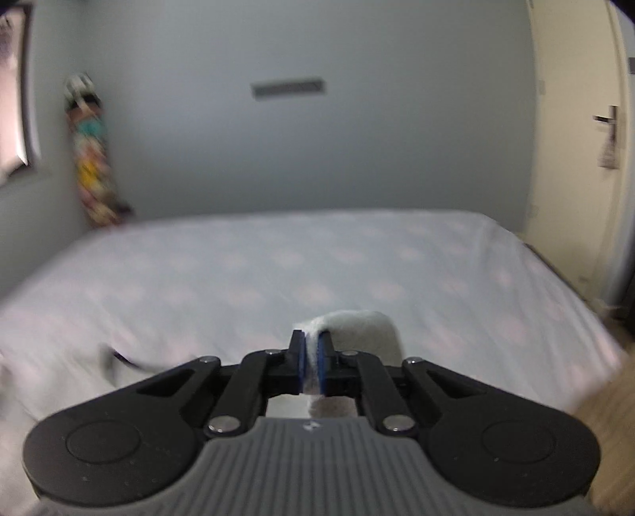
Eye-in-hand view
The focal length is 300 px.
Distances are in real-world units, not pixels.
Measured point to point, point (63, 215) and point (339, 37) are 2.14 metres apart.
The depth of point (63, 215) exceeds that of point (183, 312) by 0.93 metres.
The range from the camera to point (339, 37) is 1.34 metres.
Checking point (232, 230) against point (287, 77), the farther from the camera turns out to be point (287, 77).
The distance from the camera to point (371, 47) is 1.36 metres.
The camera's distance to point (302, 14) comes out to 1.29 metres.
